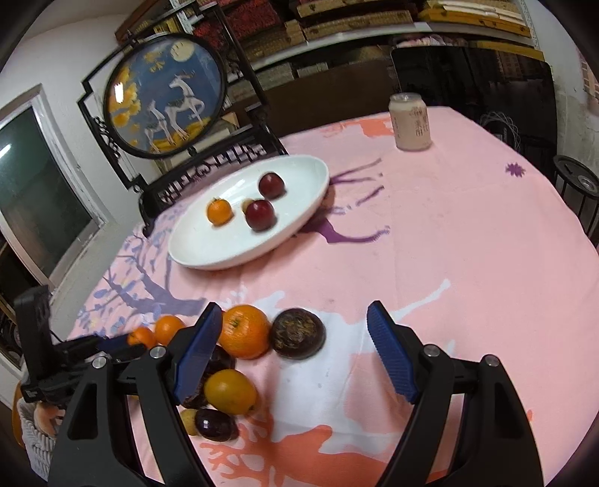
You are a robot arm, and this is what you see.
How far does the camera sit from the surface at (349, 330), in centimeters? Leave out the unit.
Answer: 16.4
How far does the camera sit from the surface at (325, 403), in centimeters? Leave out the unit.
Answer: 13.0
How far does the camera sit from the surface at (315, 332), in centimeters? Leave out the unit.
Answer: 15.8
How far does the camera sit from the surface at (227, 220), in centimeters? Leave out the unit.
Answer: 33.6
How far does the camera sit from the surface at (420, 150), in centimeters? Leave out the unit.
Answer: 31.6
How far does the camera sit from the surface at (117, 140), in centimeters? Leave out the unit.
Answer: 37.8
